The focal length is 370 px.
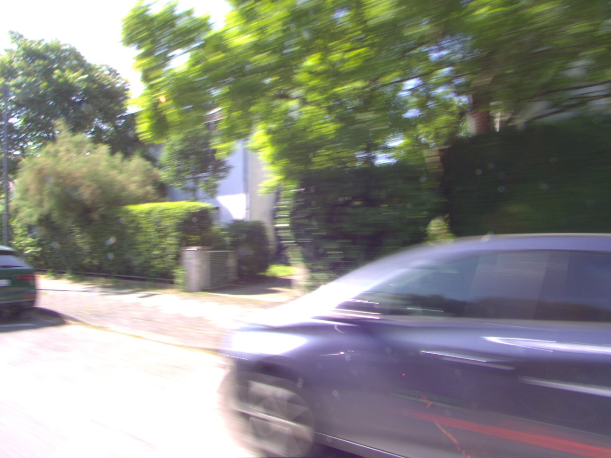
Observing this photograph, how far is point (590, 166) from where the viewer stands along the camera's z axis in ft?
18.6

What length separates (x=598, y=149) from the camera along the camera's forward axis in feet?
18.4

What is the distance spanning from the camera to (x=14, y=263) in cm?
681

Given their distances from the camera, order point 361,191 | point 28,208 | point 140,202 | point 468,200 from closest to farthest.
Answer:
point 468,200 → point 361,191 → point 140,202 → point 28,208

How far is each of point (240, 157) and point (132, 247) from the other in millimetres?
8028

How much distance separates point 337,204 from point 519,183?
121 inches

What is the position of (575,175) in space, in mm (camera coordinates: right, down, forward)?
(3944, -750, 5780)

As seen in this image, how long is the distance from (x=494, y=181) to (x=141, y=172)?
12.1 meters

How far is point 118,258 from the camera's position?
36.5ft

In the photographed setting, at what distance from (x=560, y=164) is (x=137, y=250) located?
1000 cm

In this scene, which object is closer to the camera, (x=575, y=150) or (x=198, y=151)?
(x=575, y=150)

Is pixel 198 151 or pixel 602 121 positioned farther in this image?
pixel 198 151

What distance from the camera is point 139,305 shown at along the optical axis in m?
7.95

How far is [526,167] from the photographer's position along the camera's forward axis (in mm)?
6058

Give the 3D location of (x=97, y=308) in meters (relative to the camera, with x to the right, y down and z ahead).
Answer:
(-4.36, 1.59, 7.55)

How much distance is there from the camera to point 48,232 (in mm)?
13198

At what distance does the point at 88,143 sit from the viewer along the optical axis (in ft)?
40.1

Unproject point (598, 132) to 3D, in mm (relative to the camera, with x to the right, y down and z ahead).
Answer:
(4165, -1324, 5661)

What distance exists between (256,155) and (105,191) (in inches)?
297

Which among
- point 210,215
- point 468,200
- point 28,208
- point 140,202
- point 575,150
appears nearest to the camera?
point 575,150

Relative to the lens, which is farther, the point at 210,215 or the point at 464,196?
the point at 210,215

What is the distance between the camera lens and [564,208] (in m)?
5.80

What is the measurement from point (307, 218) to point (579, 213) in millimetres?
4364
